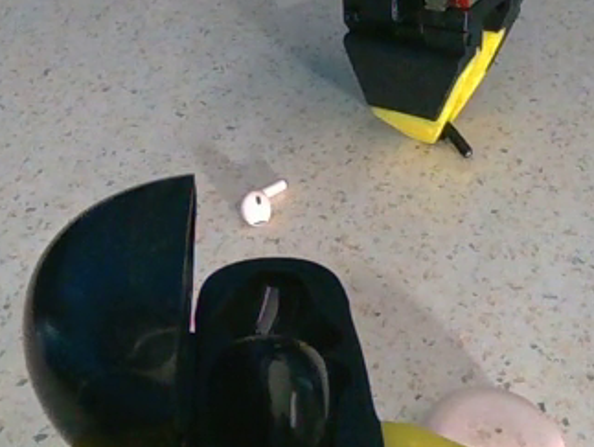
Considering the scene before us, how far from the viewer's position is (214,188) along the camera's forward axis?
1.162 ft

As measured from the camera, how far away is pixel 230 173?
361 mm

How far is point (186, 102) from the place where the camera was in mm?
404

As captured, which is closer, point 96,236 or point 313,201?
point 96,236

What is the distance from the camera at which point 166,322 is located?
0.215ft

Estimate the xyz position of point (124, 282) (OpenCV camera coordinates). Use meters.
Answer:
(-0.017, 0.006, 0.069)

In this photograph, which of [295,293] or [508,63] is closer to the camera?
[295,293]

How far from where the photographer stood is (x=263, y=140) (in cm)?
37.9

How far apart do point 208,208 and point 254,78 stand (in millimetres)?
110

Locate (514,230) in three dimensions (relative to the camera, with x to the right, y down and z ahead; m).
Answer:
(0.100, 0.003, 0.332)

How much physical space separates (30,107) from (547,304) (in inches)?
11.55

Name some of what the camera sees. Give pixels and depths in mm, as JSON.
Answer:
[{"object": "pink dome", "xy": [497, 433], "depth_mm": 239}, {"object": "open black charging case", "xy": [278, 370], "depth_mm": 67}, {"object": "thin black stem", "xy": [456, 142], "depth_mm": 366}]

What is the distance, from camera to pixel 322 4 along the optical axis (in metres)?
0.479

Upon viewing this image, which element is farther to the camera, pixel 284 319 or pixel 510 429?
pixel 510 429

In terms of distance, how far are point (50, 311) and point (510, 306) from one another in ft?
0.855

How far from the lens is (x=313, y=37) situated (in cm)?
44.9

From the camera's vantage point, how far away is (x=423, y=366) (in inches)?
11.06

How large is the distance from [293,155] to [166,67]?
0.374 feet
